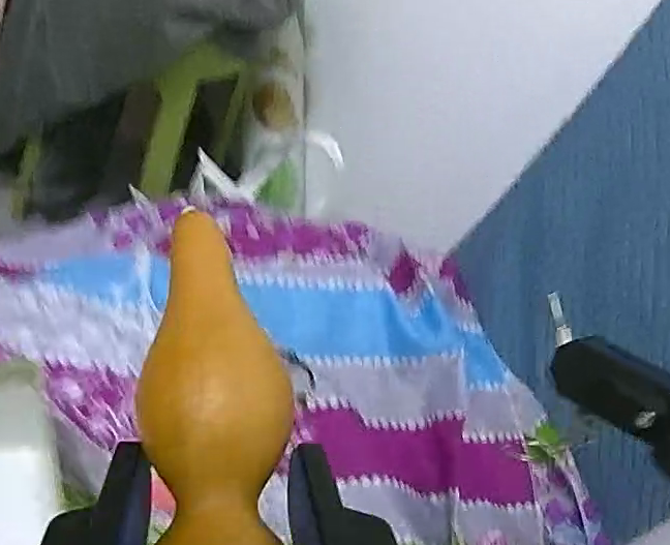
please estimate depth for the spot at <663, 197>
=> Approximately 0.487 metres.
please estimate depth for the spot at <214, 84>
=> Approximately 0.874 metres.
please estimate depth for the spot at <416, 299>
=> Approximately 0.565 metres.
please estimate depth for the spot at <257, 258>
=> Approximately 0.547 metres.
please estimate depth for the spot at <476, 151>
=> Approximately 0.718 metres.
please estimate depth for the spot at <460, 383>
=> Approximately 0.510 metres.
